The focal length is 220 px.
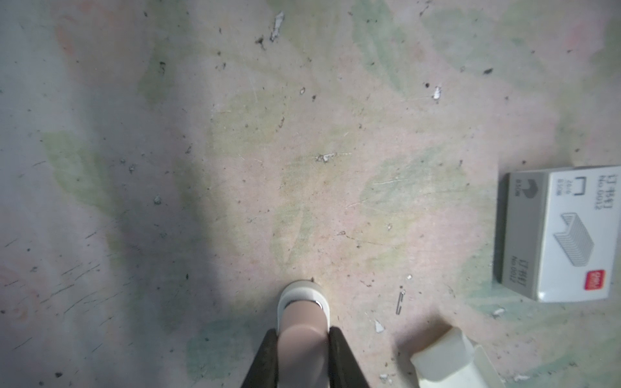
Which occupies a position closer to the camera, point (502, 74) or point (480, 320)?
point (502, 74)

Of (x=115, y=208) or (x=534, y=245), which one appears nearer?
(x=534, y=245)

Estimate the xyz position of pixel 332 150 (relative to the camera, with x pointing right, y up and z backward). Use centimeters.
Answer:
(1.5, 2.8, -10.7)

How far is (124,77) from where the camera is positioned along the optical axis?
4.20 inches

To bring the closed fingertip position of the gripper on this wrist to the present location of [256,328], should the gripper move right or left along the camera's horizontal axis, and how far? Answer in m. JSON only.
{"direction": "left", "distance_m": 0.026}

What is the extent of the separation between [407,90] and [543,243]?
0.086 metres

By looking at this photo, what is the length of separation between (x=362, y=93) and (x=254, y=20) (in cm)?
5.8

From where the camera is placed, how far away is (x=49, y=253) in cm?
12.5

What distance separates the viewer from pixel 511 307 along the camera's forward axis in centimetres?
11.5

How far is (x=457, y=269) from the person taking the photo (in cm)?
11.4

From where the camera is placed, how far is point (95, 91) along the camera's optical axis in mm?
109

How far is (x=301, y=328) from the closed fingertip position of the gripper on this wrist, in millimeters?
15

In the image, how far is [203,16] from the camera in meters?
0.100

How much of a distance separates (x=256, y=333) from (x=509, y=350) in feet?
0.466

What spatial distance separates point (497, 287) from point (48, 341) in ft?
0.872

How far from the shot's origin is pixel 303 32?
0.099 meters

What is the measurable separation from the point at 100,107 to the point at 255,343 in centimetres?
14.3

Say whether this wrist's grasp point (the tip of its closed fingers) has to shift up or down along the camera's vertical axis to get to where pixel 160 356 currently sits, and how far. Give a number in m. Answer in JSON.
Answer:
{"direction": "down", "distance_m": 0.032}

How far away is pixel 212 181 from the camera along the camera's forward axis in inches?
4.45

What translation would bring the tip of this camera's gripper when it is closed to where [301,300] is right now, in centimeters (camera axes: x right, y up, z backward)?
(0.1, 1.2, -0.9)

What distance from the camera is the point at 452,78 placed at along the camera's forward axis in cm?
9.9

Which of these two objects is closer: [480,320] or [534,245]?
[534,245]

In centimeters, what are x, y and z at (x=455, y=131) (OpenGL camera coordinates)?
(7.2, 3.5, -10.3)

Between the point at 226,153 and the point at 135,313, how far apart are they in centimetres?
10.4

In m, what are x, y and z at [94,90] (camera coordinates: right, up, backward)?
(-0.103, 0.057, -0.108)
